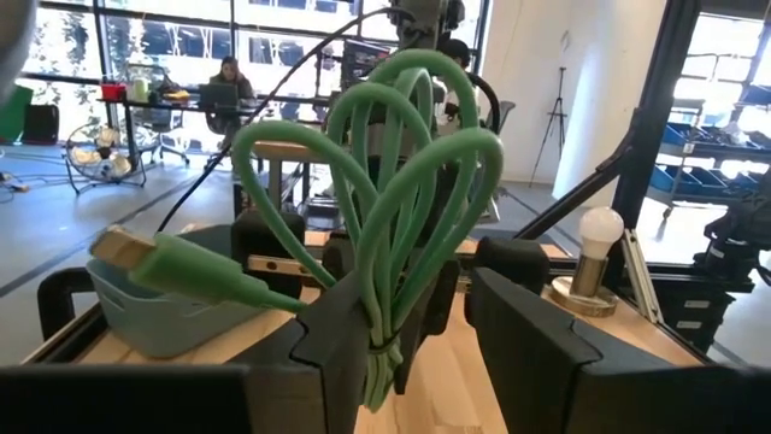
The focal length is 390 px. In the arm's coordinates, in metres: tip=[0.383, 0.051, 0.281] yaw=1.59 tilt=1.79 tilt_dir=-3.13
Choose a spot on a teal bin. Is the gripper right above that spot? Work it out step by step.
Teal bin: at (164, 323)
Where the gripper would land: (424, 289)
Error right in the picture ≈ -0.239 m
Error up in the picture ≈ 0.264 m, after correcting for the viewing angle (in raw pixels, the point is below the landing spot)
Picture right, in the arm's axes = (cos(yaw), sin(yaw)) = (cos(1.59), sin(1.59)) = (-0.019, 1.000)
Picture up, in the arm's axes = (-sin(yaw), cos(yaw)) = (-1.000, -0.019)
Move = error right · picture right + error up · picture up = -0.239 · (-0.019, 1.000) + 0.264 · (-1.000, -0.019) = (-0.259, -0.244) m
New position = tip + move = (0.383, 0.051) + (-0.259, -0.244) = (0.124, -0.193) m
Length of the move = √((-0.259)² + (-0.244)²) = 0.356 m
Lined up (within 0.02 m)? 0.356 ≥ 0.02, so no
